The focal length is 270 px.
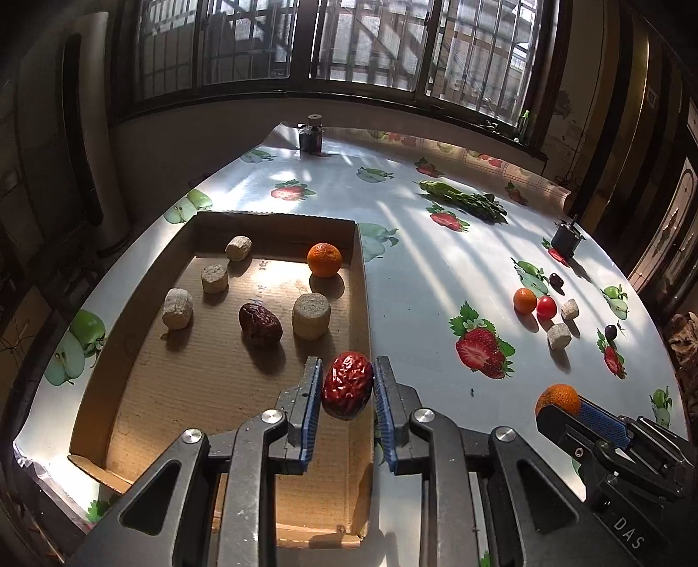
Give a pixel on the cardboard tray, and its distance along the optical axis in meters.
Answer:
[359,280], 0.248 meters

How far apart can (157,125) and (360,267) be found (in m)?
1.712

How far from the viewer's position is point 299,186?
44.0 centimetres

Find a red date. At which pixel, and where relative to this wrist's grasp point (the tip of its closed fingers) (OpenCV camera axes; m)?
[348, 385], offset (0.000, 0.004, -0.021)

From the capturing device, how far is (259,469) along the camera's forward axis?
2.18 inches

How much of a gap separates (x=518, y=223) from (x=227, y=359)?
584 mm

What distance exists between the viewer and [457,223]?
0.419 m

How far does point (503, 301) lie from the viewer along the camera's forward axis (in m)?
0.294

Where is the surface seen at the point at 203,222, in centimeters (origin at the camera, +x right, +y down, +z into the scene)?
(-17.8, -8.8, 28.9)

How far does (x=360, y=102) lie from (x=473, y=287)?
3.747 feet

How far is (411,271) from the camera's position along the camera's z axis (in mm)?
309

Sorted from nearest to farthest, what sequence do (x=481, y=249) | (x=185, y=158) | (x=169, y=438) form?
(x=169, y=438) < (x=481, y=249) < (x=185, y=158)

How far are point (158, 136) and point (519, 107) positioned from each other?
209.0 centimetres

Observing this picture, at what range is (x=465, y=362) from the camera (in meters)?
0.228

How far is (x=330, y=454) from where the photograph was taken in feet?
0.523

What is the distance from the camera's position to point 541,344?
25.2cm

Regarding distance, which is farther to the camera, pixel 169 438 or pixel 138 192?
pixel 138 192

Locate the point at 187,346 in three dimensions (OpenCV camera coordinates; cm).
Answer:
(-13.8, 4.5, 19.8)

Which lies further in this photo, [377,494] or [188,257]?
[188,257]
